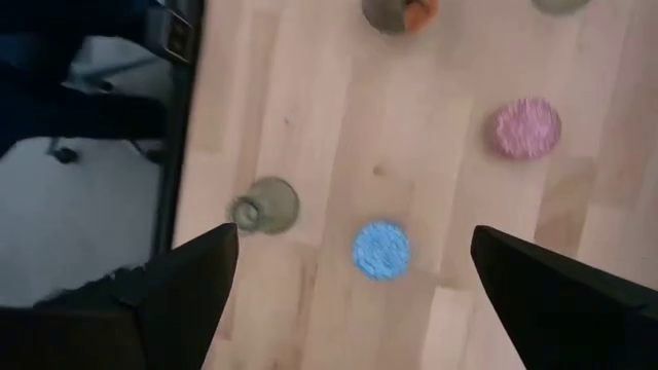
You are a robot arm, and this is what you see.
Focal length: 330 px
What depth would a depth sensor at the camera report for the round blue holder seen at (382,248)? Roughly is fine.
35 centimetres
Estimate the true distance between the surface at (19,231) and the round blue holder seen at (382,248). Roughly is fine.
163 centimetres
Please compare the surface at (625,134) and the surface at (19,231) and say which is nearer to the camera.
the surface at (625,134)
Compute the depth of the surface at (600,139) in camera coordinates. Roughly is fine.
36 centimetres
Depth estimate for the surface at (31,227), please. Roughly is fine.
132 centimetres
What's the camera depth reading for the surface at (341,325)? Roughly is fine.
40 centimetres
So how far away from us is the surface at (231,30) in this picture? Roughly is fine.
40 centimetres
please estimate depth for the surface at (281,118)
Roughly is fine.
40 centimetres
